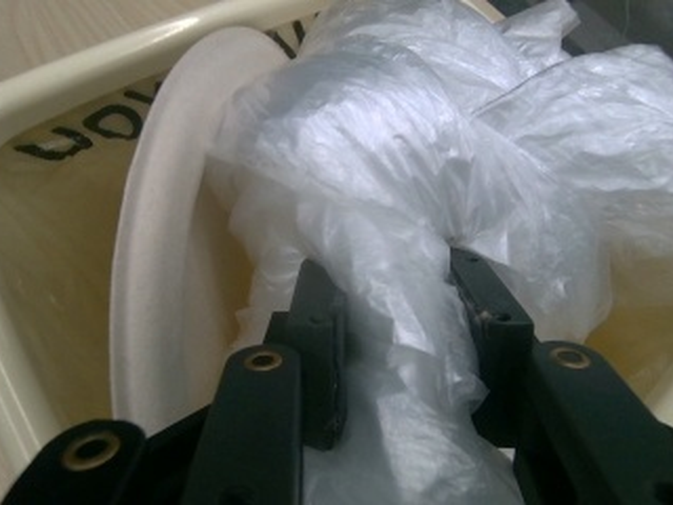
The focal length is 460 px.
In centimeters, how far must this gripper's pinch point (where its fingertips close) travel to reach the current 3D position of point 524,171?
5.2

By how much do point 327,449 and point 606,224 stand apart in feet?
0.34

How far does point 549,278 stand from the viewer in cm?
11.4

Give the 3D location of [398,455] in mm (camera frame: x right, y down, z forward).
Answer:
(10, 34, 75)

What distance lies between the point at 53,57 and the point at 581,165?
334mm

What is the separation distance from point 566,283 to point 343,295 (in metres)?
0.07

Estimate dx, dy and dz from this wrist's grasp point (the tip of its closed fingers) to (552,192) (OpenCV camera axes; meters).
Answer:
(0.048, -0.025, 0.012)

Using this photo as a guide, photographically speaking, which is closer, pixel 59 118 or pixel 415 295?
pixel 415 295

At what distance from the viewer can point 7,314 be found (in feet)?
0.30

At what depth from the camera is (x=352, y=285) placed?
9.0cm

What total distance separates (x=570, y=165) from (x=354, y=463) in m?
0.10

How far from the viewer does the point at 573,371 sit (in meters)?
0.07

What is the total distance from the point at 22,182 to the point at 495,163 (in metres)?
0.13

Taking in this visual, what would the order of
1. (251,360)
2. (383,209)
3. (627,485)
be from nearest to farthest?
(627,485) < (251,360) < (383,209)

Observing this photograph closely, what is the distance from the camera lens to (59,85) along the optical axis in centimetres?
11.6

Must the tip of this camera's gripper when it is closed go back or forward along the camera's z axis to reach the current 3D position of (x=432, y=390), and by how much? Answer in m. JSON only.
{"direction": "back", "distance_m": 0.034}

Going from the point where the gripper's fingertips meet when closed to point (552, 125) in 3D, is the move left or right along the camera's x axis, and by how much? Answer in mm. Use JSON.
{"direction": "right", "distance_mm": 55}

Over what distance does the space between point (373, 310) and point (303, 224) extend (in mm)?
27

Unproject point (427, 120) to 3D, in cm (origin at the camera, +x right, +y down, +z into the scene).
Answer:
(2.4, -3.4, 11.7)

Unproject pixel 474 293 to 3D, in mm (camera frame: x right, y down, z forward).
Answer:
(25, 8, 83)

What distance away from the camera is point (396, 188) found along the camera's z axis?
0.346 feet

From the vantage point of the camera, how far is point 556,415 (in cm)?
6.1

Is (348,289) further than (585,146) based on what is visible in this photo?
No

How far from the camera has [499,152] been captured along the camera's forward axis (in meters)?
0.12

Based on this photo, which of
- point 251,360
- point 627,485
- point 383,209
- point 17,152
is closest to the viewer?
point 627,485

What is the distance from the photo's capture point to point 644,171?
0.422 ft
